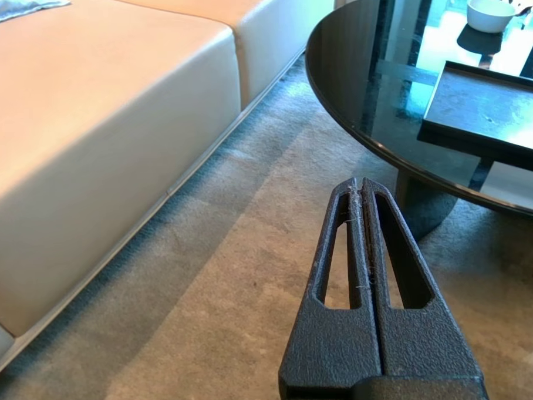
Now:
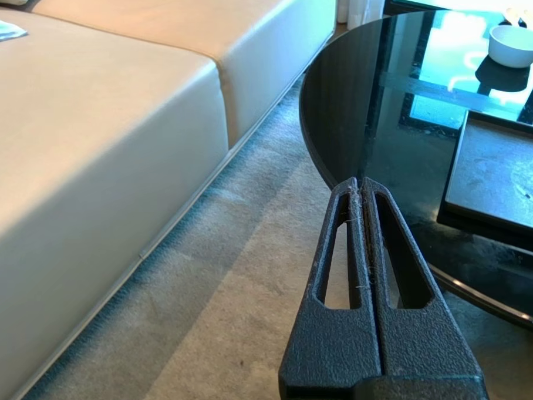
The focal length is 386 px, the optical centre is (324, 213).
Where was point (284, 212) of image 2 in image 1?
[290, 168]
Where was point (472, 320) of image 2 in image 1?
[454, 255]
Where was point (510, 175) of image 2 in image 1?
[477, 106]
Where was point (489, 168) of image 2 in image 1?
[460, 101]
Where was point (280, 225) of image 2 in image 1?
[286, 178]
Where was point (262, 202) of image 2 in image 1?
[270, 160]
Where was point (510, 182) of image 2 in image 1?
[477, 111]
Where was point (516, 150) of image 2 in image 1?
[483, 89]
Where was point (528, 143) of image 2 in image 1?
[494, 85]
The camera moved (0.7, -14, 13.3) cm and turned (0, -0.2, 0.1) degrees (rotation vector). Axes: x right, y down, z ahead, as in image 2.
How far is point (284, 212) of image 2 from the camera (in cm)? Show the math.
In image 1: (290, 168)
Lens distortion: small
Without the rotation = (290, 168) rotated by (0, 0.2, -0.1) degrees = (291, 168)
Disparity in y = 168 − 212 = -44 px
Pixels from centre = 168 − 213 = -45 px
Depth = (focal length × move down − pixels from centre × move ahead) / disparity = (386 × (-14) − (-45) × 13.3) / (-44) = (-5404 − (-598.5)) / (-44) = -4805.5 / (-44) = 109.2 cm
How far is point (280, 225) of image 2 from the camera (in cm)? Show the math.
In image 1: (286, 178)
Lens distortion: small
Without the rotation = (286, 178) rotated by (0, 0.2, -0.1) degrees = (287, 178)
Disparity in y = 178 − 225 = -47 px
Pixels from centre = 178 − 213 = -35 px
Depth = (focal length × move down − pixels from centre × move ahead) / disparity = (386 × (-14) − (-35) × 13.3) / (-47) = (-5404 − (-465.5)) / (-47) = -4938.5 / (-47) = 105.1 cm
